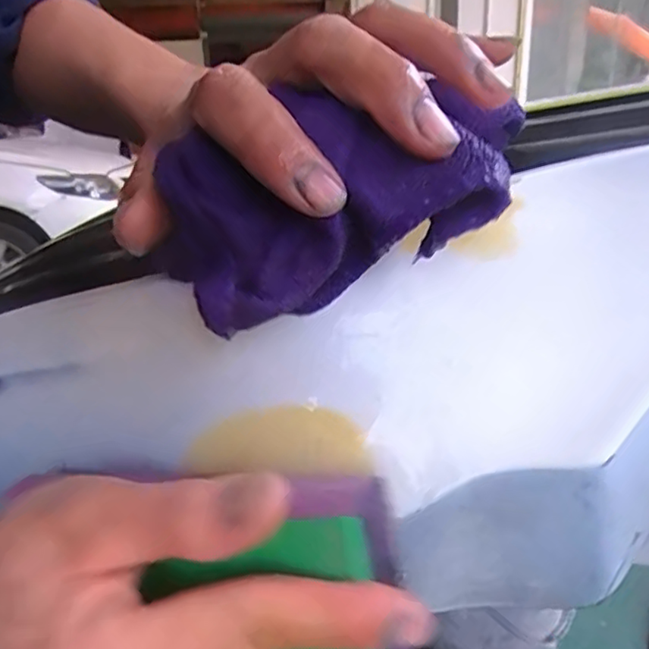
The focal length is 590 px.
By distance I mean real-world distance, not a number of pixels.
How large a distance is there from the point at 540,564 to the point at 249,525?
0.10 m

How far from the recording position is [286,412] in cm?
19.5

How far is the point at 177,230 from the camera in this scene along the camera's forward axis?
190 mm

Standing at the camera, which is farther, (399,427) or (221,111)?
(399,427)

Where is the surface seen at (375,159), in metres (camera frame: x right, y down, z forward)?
(0.015, -0.049, 0.175)

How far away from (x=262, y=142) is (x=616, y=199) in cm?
12.5

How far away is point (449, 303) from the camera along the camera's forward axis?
0.665ft

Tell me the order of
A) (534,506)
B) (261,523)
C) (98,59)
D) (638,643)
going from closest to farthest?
(261,523) → (534,506) → (98,59) → (638,643)

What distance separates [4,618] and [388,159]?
0.16m

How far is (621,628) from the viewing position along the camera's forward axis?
1230 millimetres

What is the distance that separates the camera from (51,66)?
1.110 ft

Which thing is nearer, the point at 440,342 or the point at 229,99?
the point at 229,99

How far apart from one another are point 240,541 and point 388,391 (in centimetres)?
6.7

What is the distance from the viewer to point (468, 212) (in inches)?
6.33

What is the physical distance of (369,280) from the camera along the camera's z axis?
0.662 ft

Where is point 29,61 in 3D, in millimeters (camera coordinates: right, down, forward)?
(-174, -155, 351)

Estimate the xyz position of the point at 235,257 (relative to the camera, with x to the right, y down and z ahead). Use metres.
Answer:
(-0.027, -0.020, 0.178)

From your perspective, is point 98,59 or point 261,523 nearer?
point 261,523

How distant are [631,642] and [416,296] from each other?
1.33m

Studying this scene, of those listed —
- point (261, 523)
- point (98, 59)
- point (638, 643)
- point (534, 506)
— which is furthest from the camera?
point (638, 643)

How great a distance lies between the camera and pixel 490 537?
0.637ft

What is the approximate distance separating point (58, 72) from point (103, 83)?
0.153 ft

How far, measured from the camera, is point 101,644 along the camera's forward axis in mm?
150
